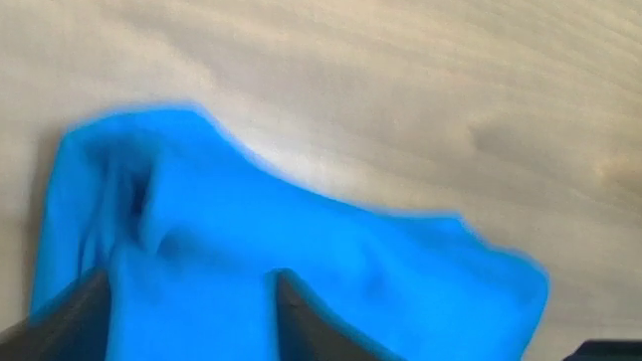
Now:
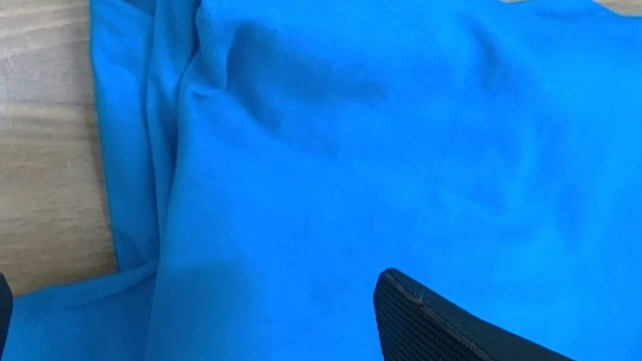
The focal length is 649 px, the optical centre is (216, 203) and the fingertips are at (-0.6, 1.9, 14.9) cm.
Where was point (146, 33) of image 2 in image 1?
[97, 195]
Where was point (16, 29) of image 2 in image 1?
out of view
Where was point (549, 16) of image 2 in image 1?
[426, 238]
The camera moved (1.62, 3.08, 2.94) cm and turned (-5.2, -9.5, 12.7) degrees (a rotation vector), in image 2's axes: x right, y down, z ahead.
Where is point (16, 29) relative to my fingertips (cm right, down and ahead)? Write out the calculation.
Same point in image 1: out of view, so can't triangulate
Depth ≈ 19.6 cm
Right of the camera = (x - centre x) · depth / focal length = (16 - 216) · 19.6 / 649 = -6.0 cm
Down from the camera = (y - centre y) · depth / focal length = (29 - 203) · 19.6 / 649 = -5.3 cm
Offset = (right, down, depth) - fingertips = (-6.0, -5.3, 19.6) - (-0.6, 1.9, 14.9) = (-5.4, -7.2, 4.7) cm
Between the fingers? no
